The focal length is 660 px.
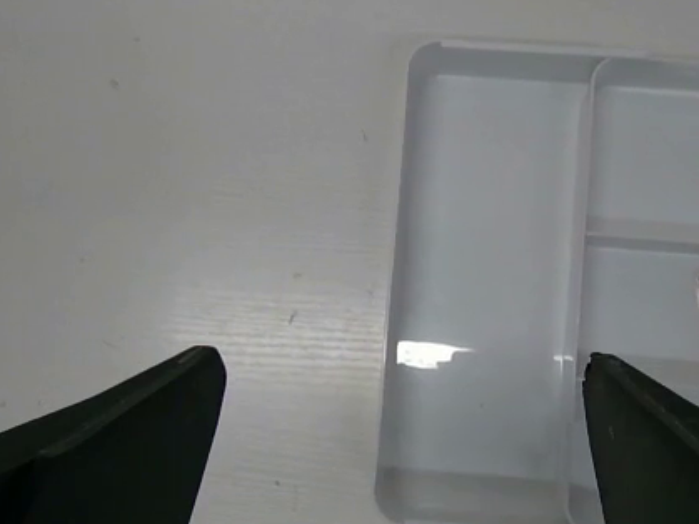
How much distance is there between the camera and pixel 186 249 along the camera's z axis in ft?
1.38

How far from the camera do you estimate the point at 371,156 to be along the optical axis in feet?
1.35

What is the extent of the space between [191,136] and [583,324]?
0.27 meters

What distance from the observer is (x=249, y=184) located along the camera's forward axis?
42.1 cm

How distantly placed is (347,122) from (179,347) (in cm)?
17.3

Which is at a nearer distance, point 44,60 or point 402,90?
point 402,90

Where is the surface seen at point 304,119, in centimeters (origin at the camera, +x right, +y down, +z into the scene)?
(-2.7, -8.9, 42.2)

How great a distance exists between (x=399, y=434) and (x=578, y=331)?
0.394ft

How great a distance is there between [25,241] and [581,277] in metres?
0.35

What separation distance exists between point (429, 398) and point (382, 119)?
17.4cm

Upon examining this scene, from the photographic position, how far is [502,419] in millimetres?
370

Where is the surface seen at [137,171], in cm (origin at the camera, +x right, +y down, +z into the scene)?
(-13.3, -5.7, 43.5)

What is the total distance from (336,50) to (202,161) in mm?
110

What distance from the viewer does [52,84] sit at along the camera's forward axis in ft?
1.49

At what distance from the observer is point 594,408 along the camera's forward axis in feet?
0.44

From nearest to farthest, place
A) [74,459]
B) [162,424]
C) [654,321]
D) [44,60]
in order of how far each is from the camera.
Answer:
[74,459]
[162,424]
[654,321]
[44,60]

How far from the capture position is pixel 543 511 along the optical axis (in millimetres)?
358

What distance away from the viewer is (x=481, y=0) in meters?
0.41

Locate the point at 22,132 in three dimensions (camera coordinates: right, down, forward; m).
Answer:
(-0.211, -0.083, 0.453)

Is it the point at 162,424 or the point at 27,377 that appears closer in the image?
the point at 162,424

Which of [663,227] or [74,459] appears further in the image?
[663,227]

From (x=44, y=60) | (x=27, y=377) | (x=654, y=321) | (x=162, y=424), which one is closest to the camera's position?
(x=162, y=424)

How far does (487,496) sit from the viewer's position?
1.196 ft
